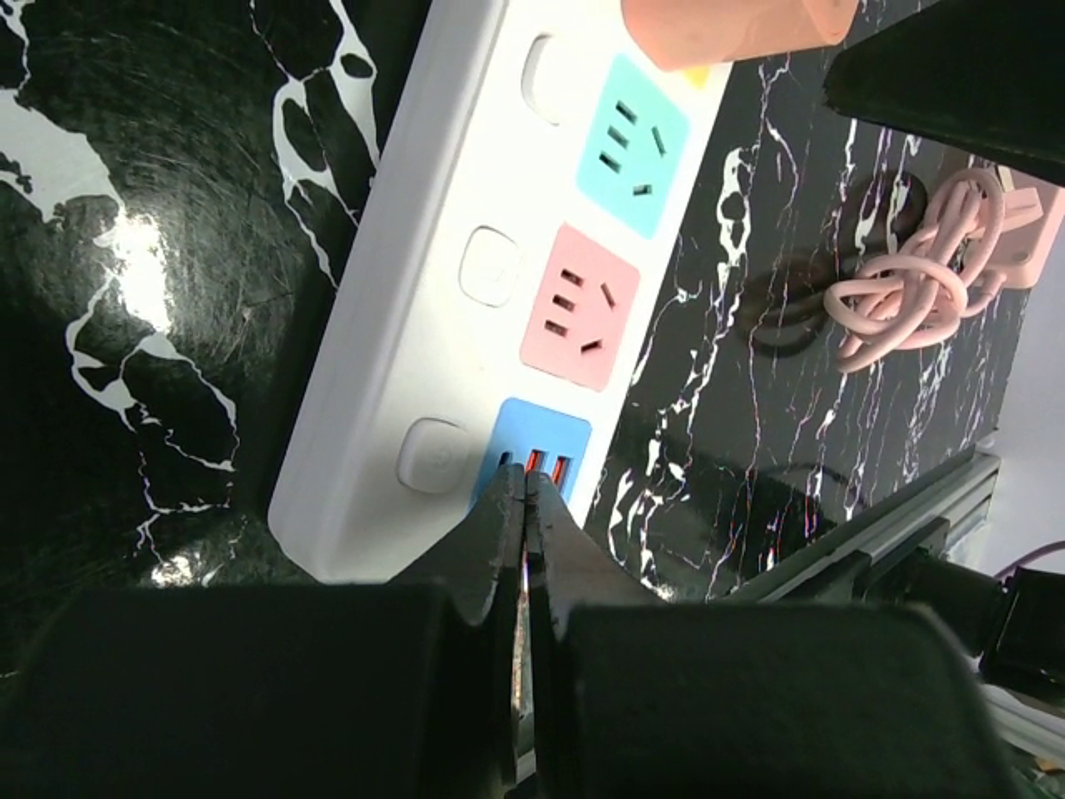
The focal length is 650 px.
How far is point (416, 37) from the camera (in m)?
0.146
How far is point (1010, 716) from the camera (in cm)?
73.8
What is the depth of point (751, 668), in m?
0.032
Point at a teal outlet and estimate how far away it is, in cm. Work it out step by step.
Location: (631, 140)
Edge pixels: (612, 213), (654, 85)
Apparent size = √((654 - 612)² + (213 - 85)²) = 135 px
Real size ≈ 3.3 cm
Depth = focal length · real size / apparent size = 650 · 3.3 / 135 = 15.9 cm
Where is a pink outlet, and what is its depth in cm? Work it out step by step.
Location: (581, 307)
Edge pixels: (560, 376), (602, 248)
Apparent size = √((602 - 560)² + (376 - 248)²) = 135 px
Real size ≈ 3.3 cm
Depth = focal length · real size / apparent size = 650 · 3.3 / 135 = 15.9 cm
